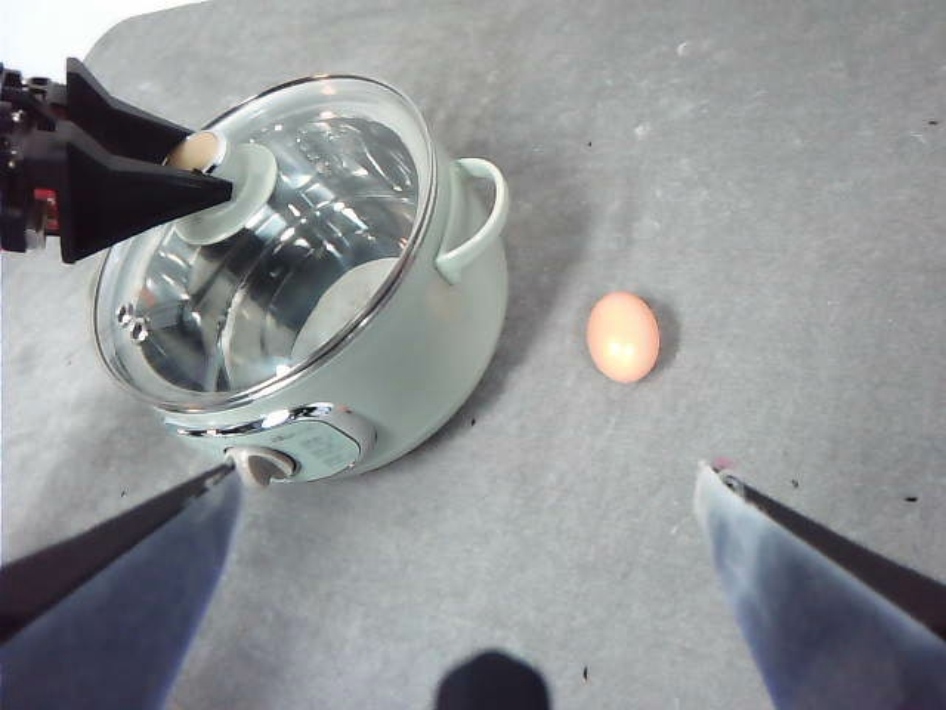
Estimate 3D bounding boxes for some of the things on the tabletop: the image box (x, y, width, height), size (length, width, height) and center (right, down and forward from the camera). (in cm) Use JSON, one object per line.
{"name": "brown egg", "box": [587, 291, 72, 92], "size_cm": [5.2, 3.9, 3.5], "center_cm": [9.3, -0.6, 40.4]}

